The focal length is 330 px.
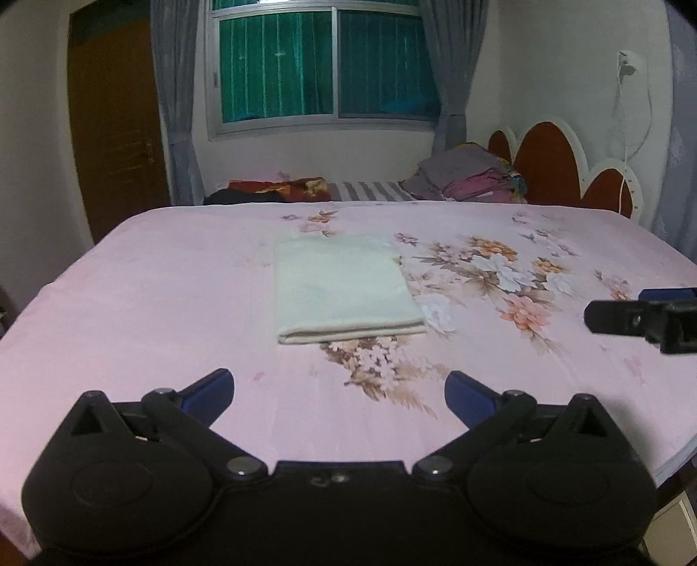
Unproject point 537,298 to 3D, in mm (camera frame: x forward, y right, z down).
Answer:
(464, 321, 5)

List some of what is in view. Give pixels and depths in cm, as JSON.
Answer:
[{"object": "brown door", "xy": [118, 131], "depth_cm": 172.9}, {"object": "pink floral bedsheet", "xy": [153, 305], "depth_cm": 43.1}, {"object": "pale cream garment", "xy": [344, 290], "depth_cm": 42.3}, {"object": "red headboard", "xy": [549, 170], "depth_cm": 147.7}]

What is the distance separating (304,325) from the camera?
1.212 ft

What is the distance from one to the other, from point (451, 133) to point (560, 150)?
34.67 inches

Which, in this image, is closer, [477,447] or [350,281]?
[477,447]

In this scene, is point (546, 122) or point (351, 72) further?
point (351, 72)

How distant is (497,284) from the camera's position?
50.2 centimetres

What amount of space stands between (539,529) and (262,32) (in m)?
2.505

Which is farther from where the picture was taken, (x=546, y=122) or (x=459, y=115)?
(x=459, y=115)

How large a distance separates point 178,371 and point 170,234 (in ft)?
1.474

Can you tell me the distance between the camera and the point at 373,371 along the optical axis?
13.42 inches

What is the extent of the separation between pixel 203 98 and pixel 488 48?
2.122 m

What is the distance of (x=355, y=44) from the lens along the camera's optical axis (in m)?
1.747

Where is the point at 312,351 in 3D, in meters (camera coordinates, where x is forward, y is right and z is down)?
(0.369, -0.035, 0.064)

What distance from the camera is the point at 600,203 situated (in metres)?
1.136

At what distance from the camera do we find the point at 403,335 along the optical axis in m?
0.394

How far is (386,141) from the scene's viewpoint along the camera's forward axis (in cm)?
209.8

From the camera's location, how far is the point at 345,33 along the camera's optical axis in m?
1.693
